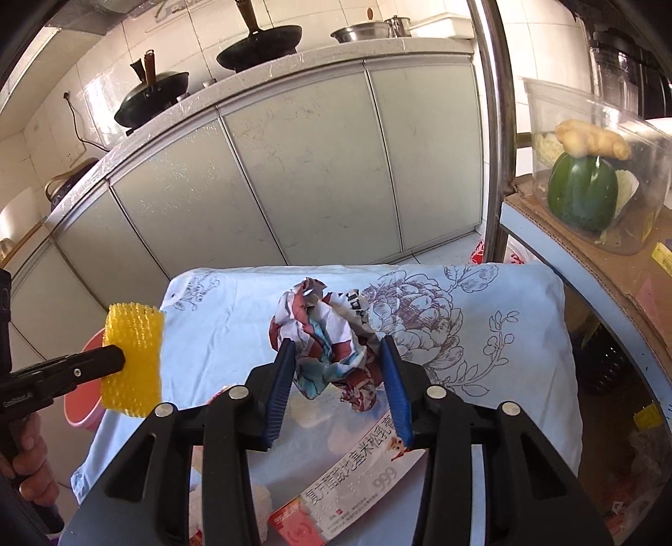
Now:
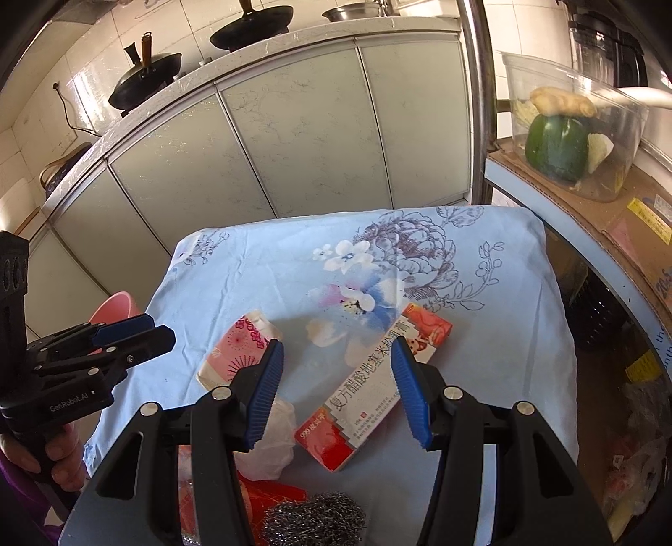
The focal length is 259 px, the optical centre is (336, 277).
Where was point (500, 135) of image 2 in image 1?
[518, 173]
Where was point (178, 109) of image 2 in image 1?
[179, 133]
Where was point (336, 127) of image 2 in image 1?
[343, 157]
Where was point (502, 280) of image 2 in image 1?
[512, 360]
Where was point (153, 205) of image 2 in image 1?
[154, 230]
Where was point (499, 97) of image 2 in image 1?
[519, 130]
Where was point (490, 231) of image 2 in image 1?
[504, 297]
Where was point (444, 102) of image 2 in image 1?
[456, 129]
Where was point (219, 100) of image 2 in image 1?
[221, 125]
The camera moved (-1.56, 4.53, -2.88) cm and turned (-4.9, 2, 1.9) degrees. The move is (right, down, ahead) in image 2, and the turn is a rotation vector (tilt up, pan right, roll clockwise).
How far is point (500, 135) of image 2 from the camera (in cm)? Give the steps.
In image 1: (518, 173)
Lens distortion: too large to triangulate
Estimated depth ≈ 29.9 cm
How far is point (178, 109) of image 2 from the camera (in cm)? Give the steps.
In image 1: (179, 133)
Lens distortion: too large to triangulate
Estimated depth ≈ 47.8 cm
